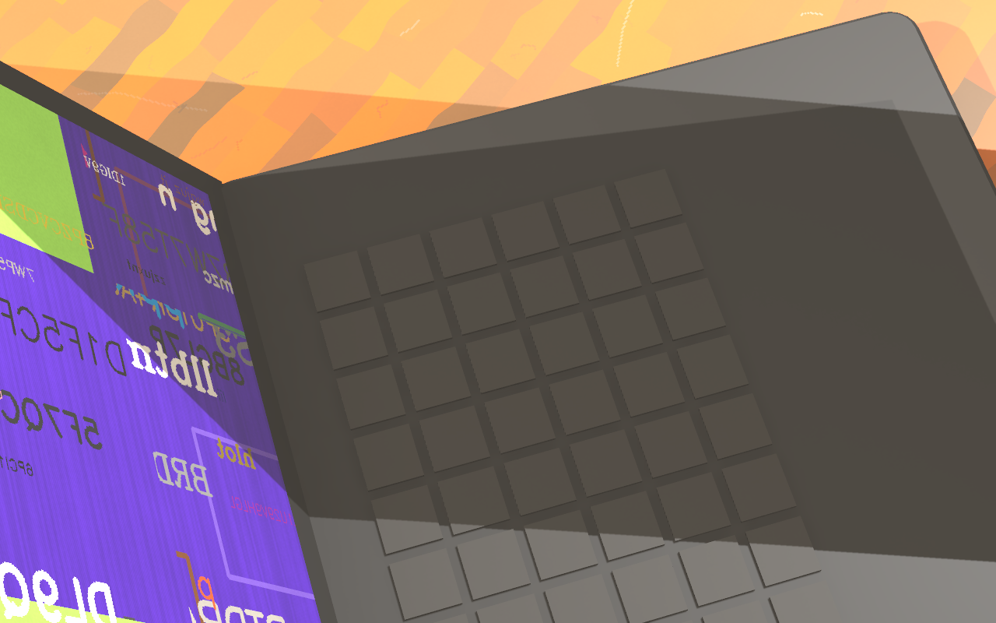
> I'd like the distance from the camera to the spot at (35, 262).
17.5 inches
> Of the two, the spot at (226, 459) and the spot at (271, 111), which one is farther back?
The spot at (271, 111)
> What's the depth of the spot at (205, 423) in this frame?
18.9 inches
